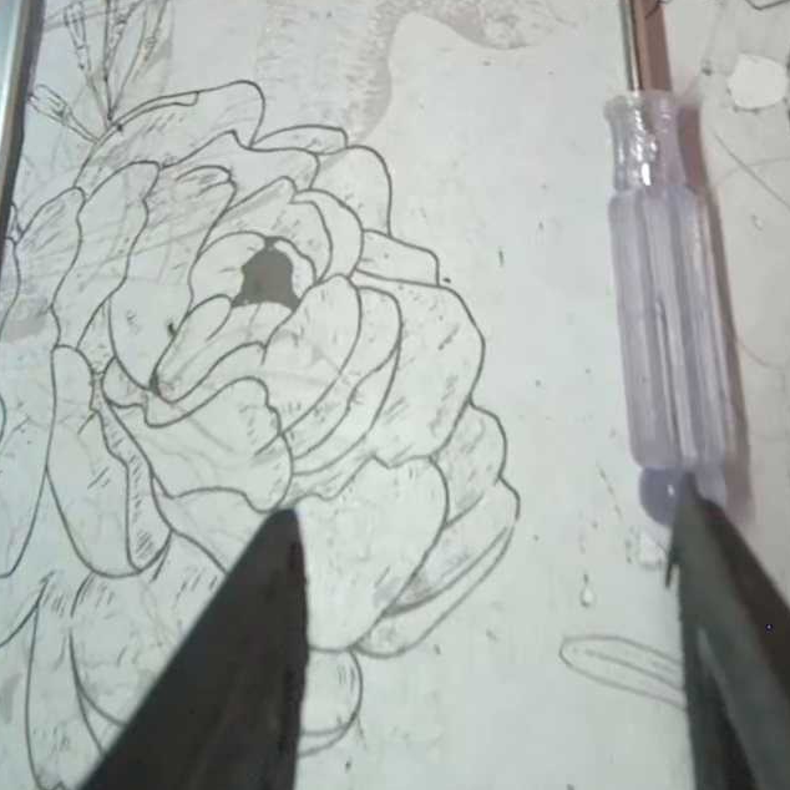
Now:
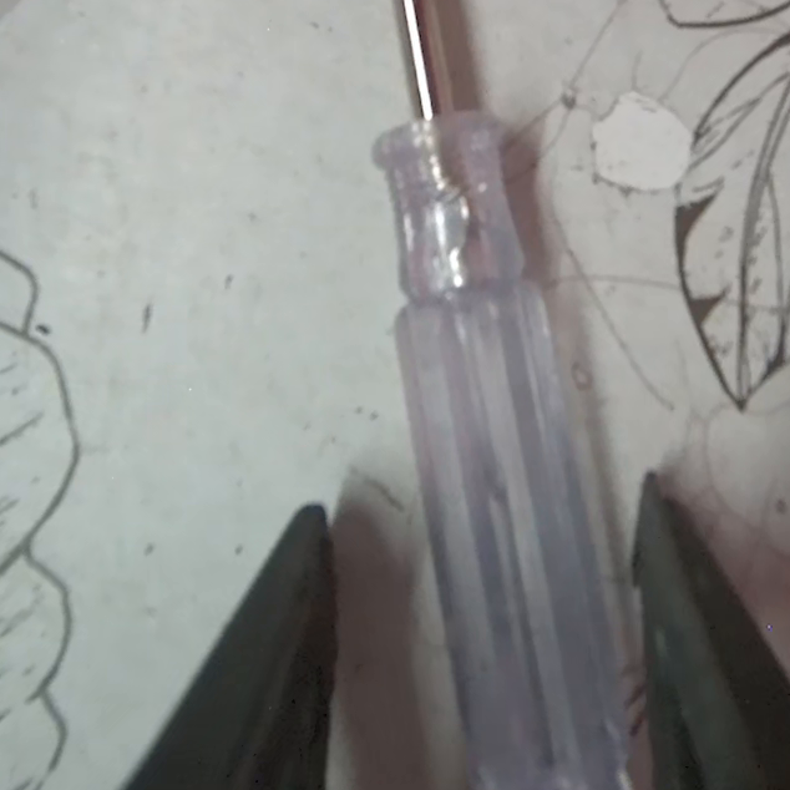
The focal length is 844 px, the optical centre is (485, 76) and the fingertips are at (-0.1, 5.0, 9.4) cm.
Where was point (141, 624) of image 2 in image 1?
[544, 426]
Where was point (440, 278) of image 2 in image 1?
[638, 180]
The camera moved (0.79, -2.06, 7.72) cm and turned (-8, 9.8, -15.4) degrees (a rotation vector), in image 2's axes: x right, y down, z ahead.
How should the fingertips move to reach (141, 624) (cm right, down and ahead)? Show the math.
Match in image 1: (544, 426)
Lens distortion: small
Corrected for the turn = (544, 426) rotated by (8, -9.8, 15.4) degrees = (325, 283)
Disparity in y = 283 - 624 = -341 px
Pixels from centre = 283 - 76 = 207 px
Depth = (focal length * move down - pixels from centre * move ahead) / disparity = (844 * (-2.06) - 207 * 7.72) / (-341) = (-1738.64 - 1598.04) / (-341) = -3336.68 / (-341) = 9.8 cm
Right of the camera ≈ -4.0 cm
Down from the camera ≈ 6.0 cm
Offset = (right, down, depth) - fingertips = (-4.0, 6.0, 9.8) - (-0.1, 5.0, 9.4) = (-3.9, 1.0, 0.4) cm
Between the fingers? maybe
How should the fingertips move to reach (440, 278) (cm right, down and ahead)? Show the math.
Match in image 1: (638, 180)
Lens distortion: small
Corrected for the turn = (638, 180) rotated by (8, -9.8, 15.4) degrees = (476, 79)
Disparity in y = 79 - 278 = -199 px
Pixels from centre = 79 - 76 = 3 px
Depth = (focal length * move down - pixels from centre * move ahead) / disparity = (844 * (-2.06) - 3 * 7.72) / (-199) = (-1738.64 - 23.16) / (-199) = -1761.8 / (-199) = 8.9 cm
Right of the camera = (x - centre x) * depth / focal length = (440 - 485) * 8.9 / 844 = -0.5 cm
Down from the camera = (y - centre y) * depth / focal length = (278 - 76) * 8.9 / 844 = 2.1 cm
Offset = (right, down, depth) - fingertips = (-0.5, 2.1, 8.9) - (-0.1, 5.0, 9.4) = (-0.4, -2.9, -0.5) cm
Between the fingers? no
